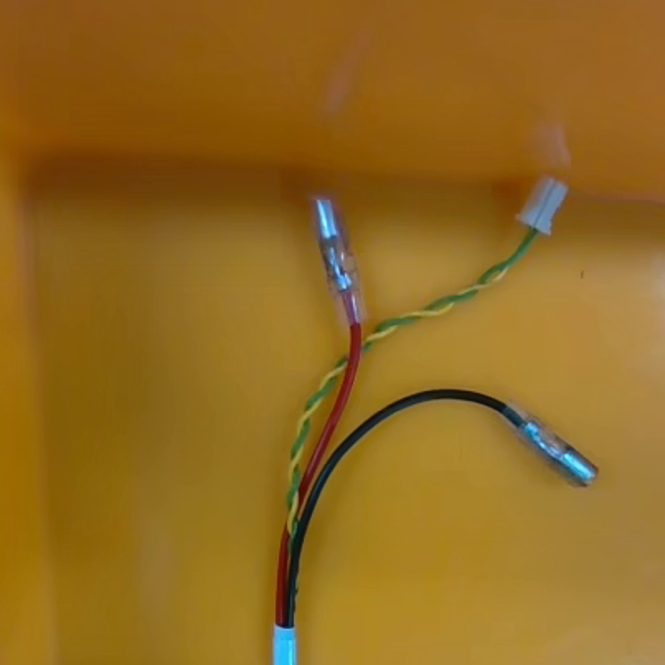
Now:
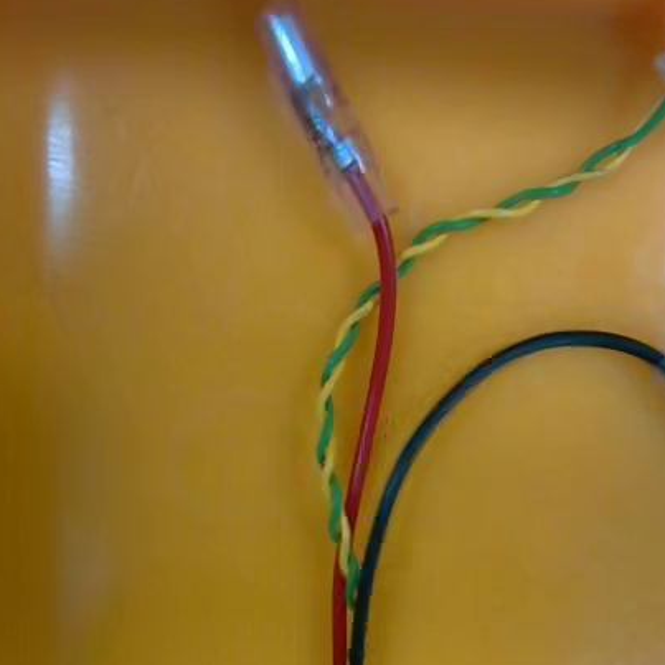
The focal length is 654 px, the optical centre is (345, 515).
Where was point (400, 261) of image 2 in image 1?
[364, 343]
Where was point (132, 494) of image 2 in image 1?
[195, 489]
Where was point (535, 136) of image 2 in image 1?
[450, 259]
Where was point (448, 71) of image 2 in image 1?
[393, 222]
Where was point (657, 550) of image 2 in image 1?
[543, 524]
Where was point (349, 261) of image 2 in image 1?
[333, 339]
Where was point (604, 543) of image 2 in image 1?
[507, 519]
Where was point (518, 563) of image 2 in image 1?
[449, 533]
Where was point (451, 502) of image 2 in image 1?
[403, 493]
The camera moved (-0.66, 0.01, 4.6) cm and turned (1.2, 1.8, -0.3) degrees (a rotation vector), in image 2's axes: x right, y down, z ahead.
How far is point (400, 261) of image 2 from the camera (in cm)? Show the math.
Same point in image 1: (364, 343)
Lens distortion: small
Corrected for the turn = (364, 343) rotated by (-1.2, -1.8, 0.3) degrees = (344, 358)
Disparity in y = 358 − 261 = 97 px
Pixels from centre = 358 − 515 = -157 px
Depth = (focal length × move down − pixels from centre × move ahead) / disparity = (654 × 0.01 − (-157) × 4.6) / 97 = (6.54 − (-722.2)) / 97 = 728.74 / 97 = 7.5 cm
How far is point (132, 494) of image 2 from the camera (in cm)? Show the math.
Same point in image 1: (195, 489)
Lens distortion: small
Corrected for the turn = (195, 489) rotated by (-1.2, -1.8, 0.3) degrees = (173, 502)
Disparity in x = 173 − 132 = 41 px
Pixels from centre = 173 − 345 = -172 px
Depth = (focal length × move right − pixels from centre × move ahead) / disparity = (654 × (-0.66) − (-172) × 4.6) / 41 = (-431.64 − (-791.2)) / 41 = 359.56 / 41 = 8.8 cm
